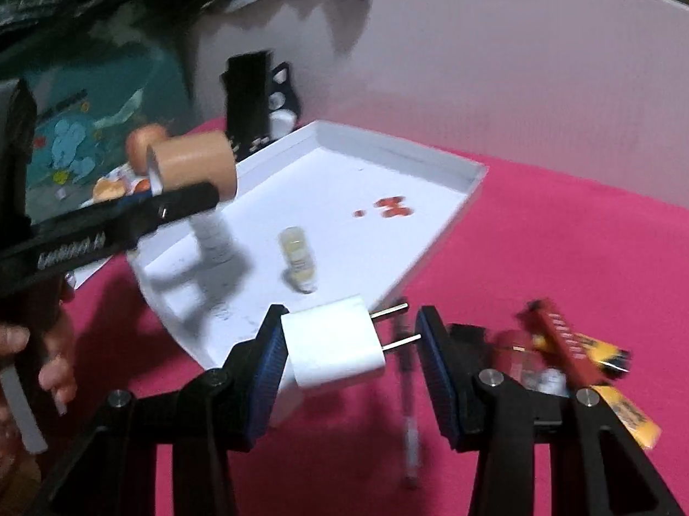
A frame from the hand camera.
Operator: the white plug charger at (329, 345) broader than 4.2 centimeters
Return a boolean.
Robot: False
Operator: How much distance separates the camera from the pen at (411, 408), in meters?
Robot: About 0.191 meters.
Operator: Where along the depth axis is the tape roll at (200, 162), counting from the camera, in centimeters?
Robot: About 18.2 centimeters.
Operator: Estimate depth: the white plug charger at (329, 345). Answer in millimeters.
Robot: About 98 millimeters.
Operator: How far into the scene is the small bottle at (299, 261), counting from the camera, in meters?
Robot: About 0.243 meters.
